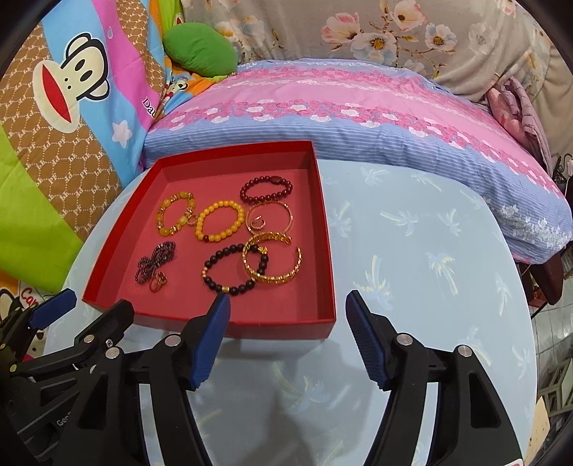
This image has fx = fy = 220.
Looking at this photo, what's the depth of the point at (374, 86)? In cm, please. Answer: 54.1cm
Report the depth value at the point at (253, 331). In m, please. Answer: 0.149m
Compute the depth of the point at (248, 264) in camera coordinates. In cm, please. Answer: 22.0cm
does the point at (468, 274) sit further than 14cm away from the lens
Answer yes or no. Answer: Yes
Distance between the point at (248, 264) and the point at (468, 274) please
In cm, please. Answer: 24.9cm
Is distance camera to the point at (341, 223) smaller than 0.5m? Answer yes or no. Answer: Yes
